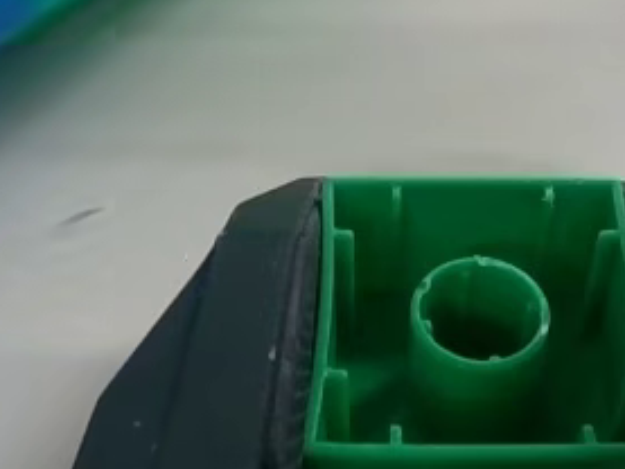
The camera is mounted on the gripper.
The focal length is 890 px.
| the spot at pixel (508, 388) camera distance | 7.8 centimeters |
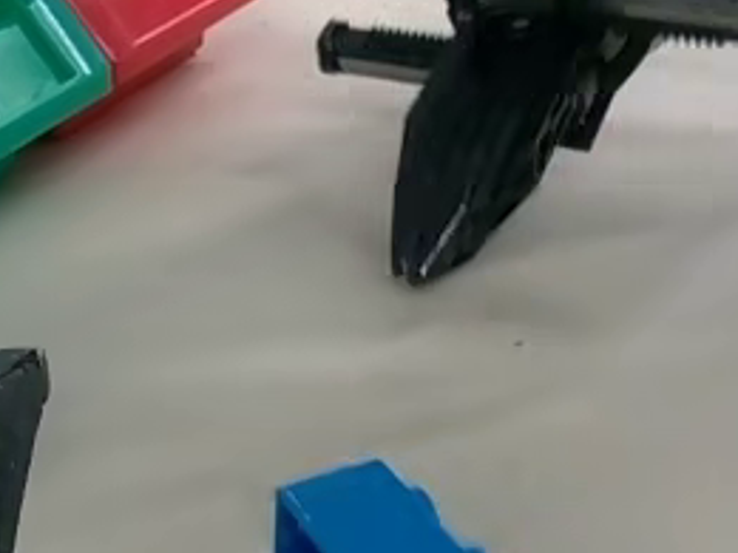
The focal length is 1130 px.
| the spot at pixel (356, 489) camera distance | 17.3 centimeters |
